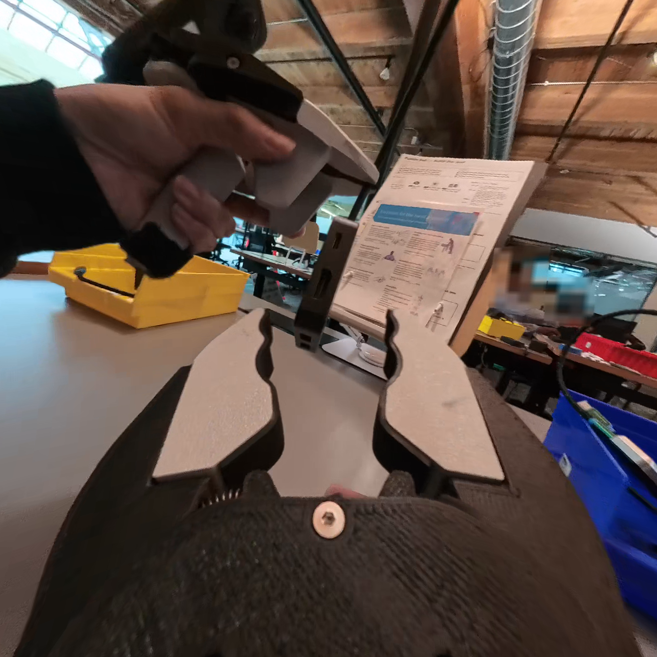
i need the depth for the black switch box at (325, 281)
Answer in centimeters. Answer in JSON.
Answer: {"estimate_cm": 13.5}
Work out how far the black switch box at (325, 281) is from the stand at (355, 348). Answer in centimeters. Answer in JSON.
Answer: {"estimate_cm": 55.6}
Which object, the stand at (355, 348) or the yellow bin at (153, 302), has more distance to the camera? Answer in JSON.
Answer: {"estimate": "stand"}
Next: pixel (424, 502) or pixel (585, 59), which is closer to the camera? Answer in JSON.
Answer: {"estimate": "pixel (424, 502)"}
